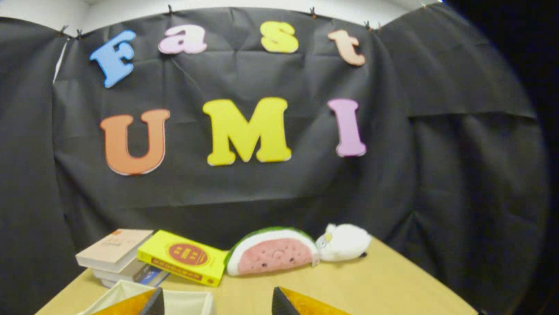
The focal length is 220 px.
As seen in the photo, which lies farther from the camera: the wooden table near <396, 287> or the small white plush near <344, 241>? The small white plush.
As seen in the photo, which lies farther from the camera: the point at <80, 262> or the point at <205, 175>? The point at <205, 175>.
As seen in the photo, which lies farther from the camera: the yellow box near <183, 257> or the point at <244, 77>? The point at <244, 77>.
